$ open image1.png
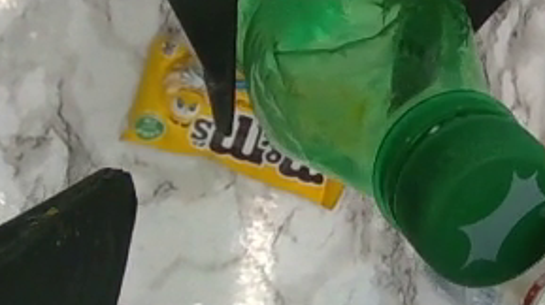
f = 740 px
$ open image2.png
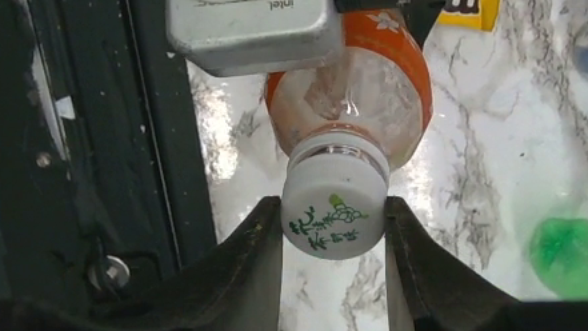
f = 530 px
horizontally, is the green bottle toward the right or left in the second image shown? right
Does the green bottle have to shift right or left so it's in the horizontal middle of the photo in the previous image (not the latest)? left
